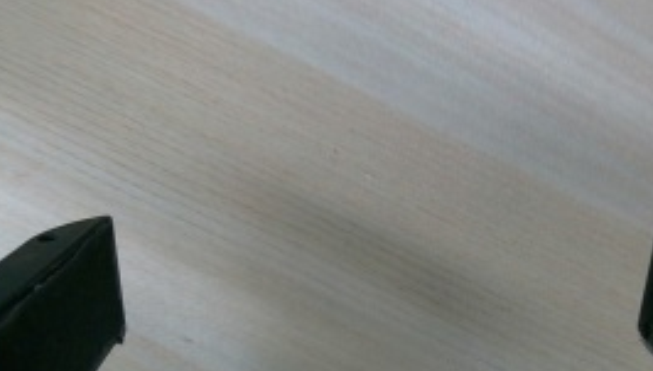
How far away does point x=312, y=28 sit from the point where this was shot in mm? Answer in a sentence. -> Its depth is about 138 mm.
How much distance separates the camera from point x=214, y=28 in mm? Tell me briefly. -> About 138 mm from the camera.
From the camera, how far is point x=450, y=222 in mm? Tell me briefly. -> Looks like 137 mm.
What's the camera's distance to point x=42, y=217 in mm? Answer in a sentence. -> That's 138 mm.
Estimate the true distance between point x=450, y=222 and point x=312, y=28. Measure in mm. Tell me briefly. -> Roughly 61 mm in a straight line.
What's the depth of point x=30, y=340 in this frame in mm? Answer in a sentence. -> Point x=30, y=340 sits about 64 mm away.
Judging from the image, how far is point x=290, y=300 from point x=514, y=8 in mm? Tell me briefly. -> Looks like 95 mm.
